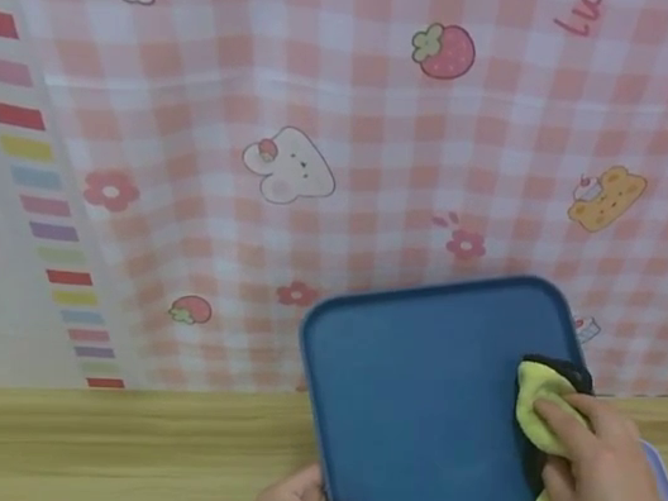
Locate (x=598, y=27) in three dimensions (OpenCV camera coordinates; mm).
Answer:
(173, -164, 409)

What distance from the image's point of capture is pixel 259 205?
53.2 centimetres

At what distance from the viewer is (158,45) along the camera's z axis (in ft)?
1.427

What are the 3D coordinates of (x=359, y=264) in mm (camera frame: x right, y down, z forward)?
(23, 13, 558)

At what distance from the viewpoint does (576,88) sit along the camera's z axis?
43.5cm

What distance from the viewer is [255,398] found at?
2.274 ft

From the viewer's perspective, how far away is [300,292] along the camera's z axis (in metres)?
0.583

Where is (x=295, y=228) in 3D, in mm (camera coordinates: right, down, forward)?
(-30, -19, 538)

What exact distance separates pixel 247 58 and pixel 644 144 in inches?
11.77

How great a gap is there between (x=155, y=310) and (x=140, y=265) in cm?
7.8

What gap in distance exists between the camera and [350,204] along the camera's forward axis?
1.693ft

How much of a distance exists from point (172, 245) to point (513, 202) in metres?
0.285

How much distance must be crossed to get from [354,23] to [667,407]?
56.9 centimetres

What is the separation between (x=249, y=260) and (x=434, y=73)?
0.788 ft

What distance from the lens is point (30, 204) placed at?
1.817ft

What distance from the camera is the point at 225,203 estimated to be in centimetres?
54.0

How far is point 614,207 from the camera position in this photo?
50.5 centimetres
